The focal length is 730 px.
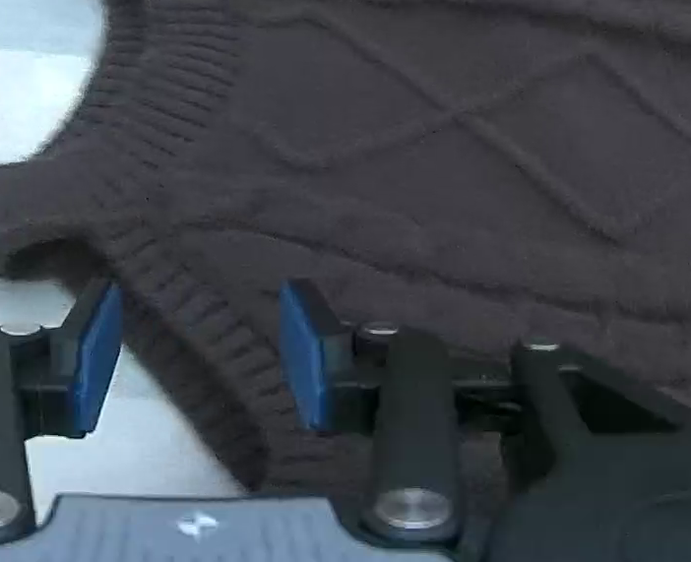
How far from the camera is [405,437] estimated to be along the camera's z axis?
3.25 inches

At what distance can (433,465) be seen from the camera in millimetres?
77

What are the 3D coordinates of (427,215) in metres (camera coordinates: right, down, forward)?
(0.028, -0.022, 0.247)

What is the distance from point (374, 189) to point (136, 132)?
85 mm

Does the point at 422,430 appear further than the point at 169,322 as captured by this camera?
No

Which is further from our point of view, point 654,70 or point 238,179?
point 654,70

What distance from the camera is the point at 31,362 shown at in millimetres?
100

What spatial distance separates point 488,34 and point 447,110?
4.5 centimetres

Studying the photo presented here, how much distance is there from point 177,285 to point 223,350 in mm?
26

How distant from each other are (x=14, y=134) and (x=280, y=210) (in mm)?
106

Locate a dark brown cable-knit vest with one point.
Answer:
[528,106]

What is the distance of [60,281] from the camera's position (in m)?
0.227

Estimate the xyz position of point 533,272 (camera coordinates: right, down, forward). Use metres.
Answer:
(0.063, -0.001, 0.241)

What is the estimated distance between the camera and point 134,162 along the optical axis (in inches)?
9.40

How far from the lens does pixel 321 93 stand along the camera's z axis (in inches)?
10.40

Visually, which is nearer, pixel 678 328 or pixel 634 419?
pixel 634 419

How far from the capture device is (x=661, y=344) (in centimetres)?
23.5

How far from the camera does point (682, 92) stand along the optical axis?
0.934ft
